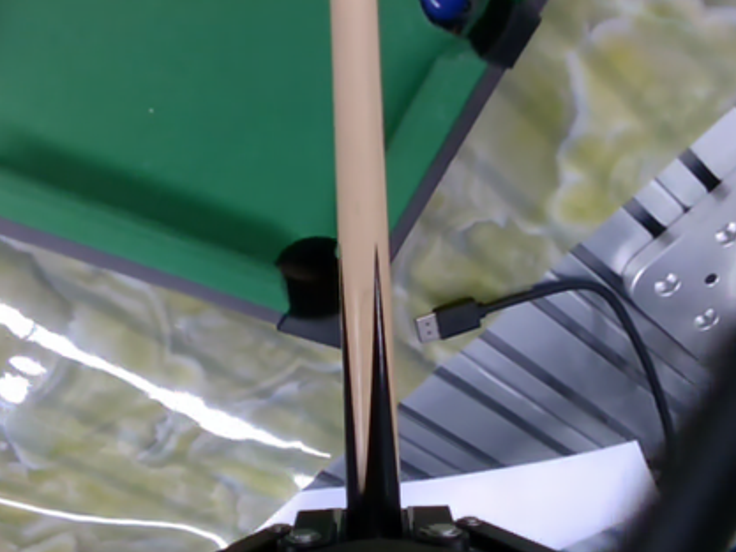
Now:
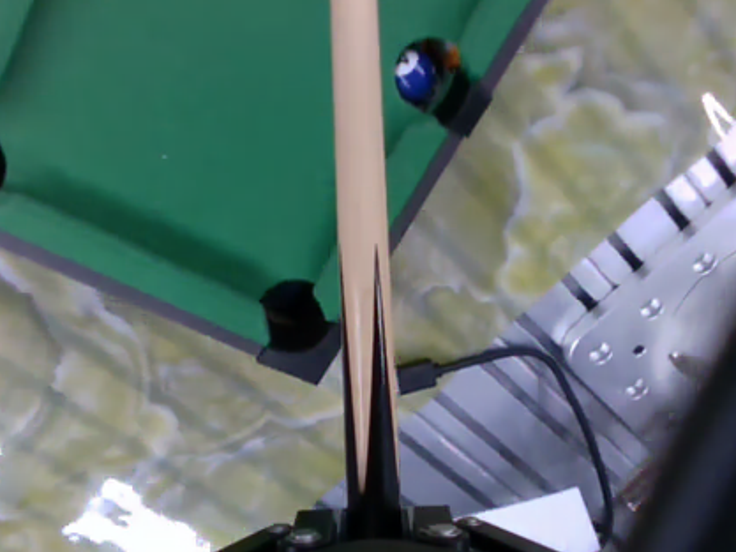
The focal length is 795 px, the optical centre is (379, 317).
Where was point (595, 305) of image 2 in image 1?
[663, 232]
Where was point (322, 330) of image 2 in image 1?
hidden
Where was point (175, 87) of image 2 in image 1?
out of view
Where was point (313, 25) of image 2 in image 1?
out of view
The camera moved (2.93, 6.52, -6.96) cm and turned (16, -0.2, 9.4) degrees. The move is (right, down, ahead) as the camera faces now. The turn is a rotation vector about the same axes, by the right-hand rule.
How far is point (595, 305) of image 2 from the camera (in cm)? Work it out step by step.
Same point in image 1: (663, 232)
Lens distortion: small
Corrected for the turn = (663, 232) rotated by (-16, 0.2, -9.4) degrees = (667, 409)
Shift in y = 409 - 305 = 104 px
Pixels from centre = 409 - 317 = 92 px
Depth = (focal length * move down - pixels from centre * move ahead) / shift = (795 * 6.52 - 92 * (-6.96)) / 104 = (5183.4 - (-640.32)) / 104 = 5823.72 / 104 = 56.0 cm
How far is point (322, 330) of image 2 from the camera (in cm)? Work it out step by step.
Same point in image 1: hidden, so can't triangulate
Depth ~ 45.3 cm
